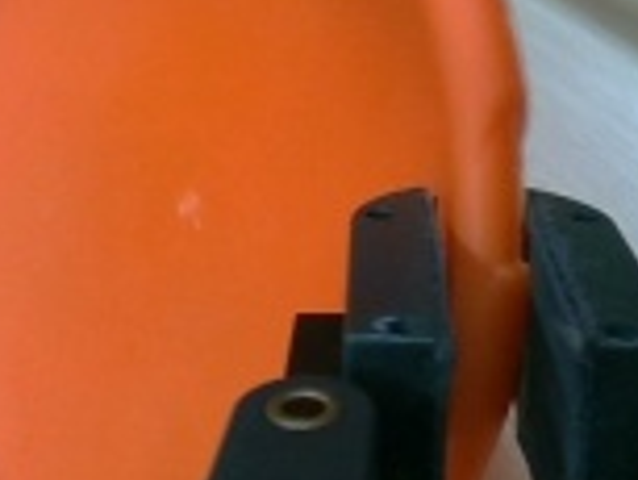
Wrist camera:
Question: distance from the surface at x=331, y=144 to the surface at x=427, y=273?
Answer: 0.057 m

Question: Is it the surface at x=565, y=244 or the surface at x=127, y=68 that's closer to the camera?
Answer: the surface at x=565, y=244

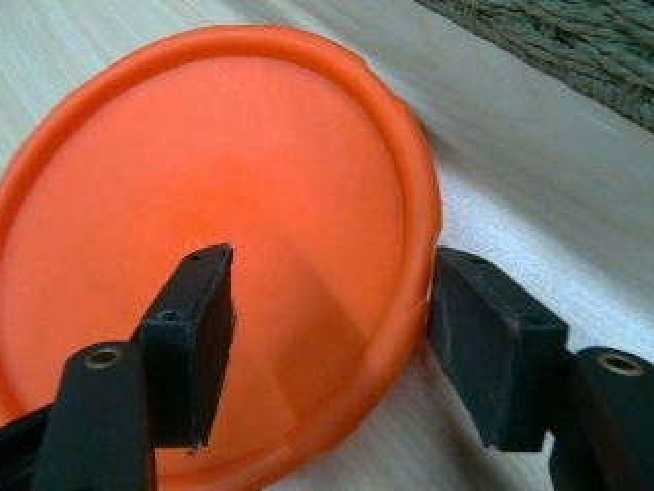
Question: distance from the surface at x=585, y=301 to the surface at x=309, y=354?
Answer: 0.071 m

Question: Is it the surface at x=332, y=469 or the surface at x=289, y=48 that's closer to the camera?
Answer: the surface at x=332, y=469

